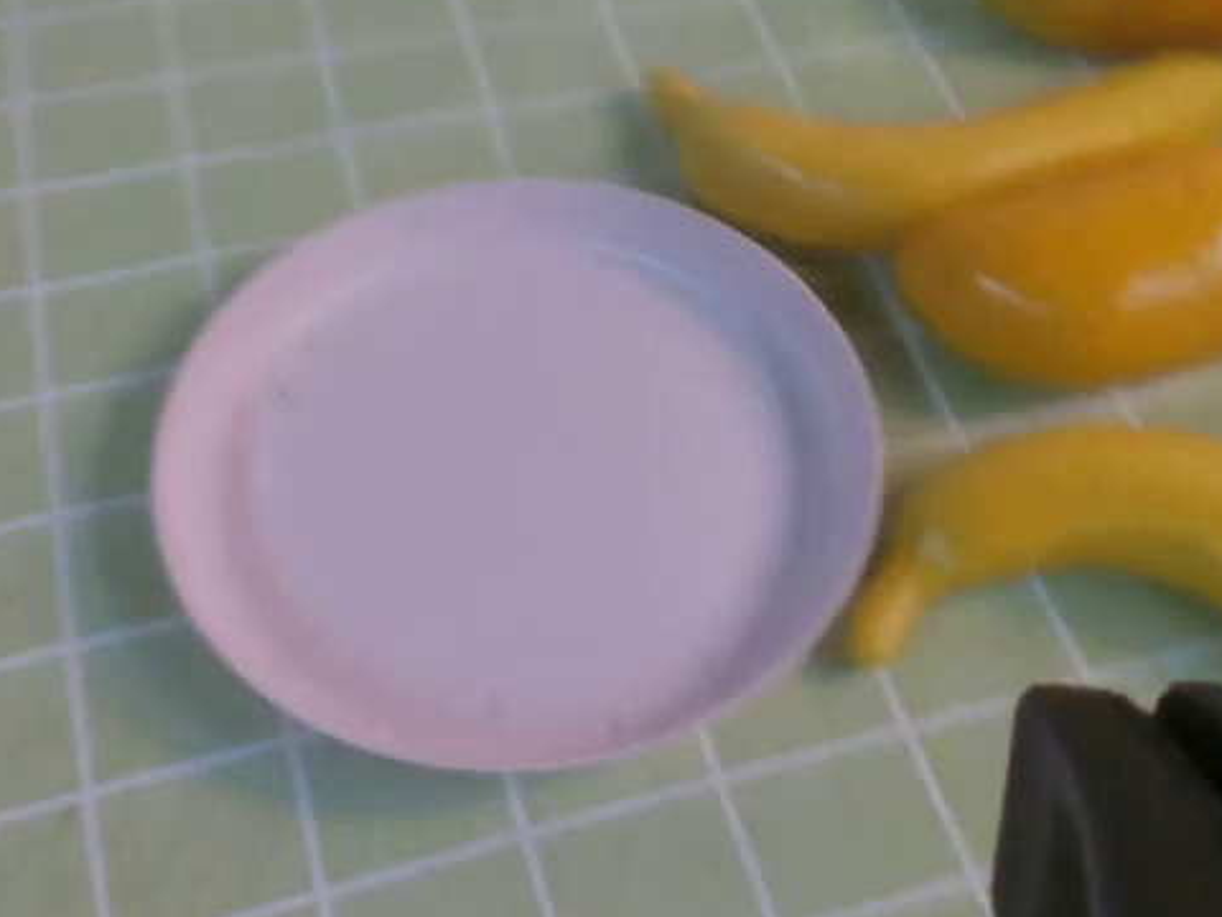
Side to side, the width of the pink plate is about 189mm.
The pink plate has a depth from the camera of 417mm.
